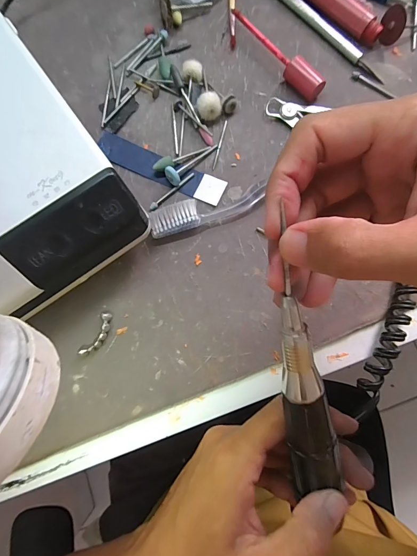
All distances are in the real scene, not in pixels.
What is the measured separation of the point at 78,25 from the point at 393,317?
0.338 m

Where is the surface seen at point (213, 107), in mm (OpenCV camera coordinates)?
(3, -128, 240)

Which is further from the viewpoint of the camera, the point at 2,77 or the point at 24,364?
the point at 2,77

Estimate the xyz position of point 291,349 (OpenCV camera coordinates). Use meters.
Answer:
(0.038, 0.032, 0.146)

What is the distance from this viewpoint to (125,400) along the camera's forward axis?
0.215 metres

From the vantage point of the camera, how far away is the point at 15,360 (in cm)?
10.1

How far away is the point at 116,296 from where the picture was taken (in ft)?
0.746

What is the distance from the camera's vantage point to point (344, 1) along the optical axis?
0.824 feet

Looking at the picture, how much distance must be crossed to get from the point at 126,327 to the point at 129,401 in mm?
48

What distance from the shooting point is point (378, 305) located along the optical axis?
0.743 feet

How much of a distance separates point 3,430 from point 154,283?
14.4cm

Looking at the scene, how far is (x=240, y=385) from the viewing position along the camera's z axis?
0.716ft

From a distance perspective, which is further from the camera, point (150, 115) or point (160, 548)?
point (150, 115)

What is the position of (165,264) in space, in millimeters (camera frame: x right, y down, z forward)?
(-31, -10, 231)

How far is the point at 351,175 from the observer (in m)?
0.136

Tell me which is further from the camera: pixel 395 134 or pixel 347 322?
pixel 347 322

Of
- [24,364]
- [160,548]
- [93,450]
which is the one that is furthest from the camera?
[93,450]

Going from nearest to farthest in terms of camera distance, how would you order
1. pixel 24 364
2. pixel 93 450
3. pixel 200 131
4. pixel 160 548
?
pixel 24 364 < pixel 160 548 < pixel 93 450 < pixel 200 131

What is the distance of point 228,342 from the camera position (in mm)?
223

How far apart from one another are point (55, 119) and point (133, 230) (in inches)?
2.86

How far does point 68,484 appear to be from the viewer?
761 mm

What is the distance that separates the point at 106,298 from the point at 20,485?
13.0 centimetres

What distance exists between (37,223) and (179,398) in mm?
139
